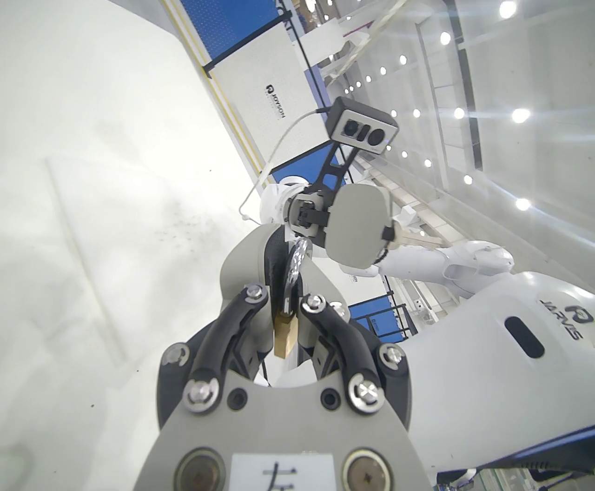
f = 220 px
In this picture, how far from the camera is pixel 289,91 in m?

About 2.75 m.

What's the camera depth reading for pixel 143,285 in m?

About 0.24 m.

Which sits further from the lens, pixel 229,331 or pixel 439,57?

Pixel 439,57.

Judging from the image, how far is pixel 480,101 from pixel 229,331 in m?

About 9.29 m.

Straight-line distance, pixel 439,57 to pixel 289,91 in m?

About 6.49 m.

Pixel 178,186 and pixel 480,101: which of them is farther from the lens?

Pixel 480,101.

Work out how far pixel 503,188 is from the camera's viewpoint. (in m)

About 6.49 m.

